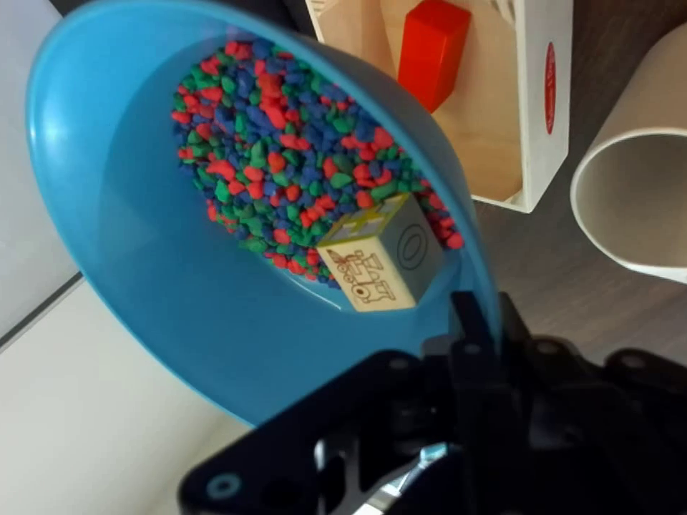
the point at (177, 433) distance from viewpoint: 200.0 cm
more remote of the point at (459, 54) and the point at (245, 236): The point at (459, 54)
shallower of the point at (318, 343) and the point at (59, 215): The point at (59, 215)
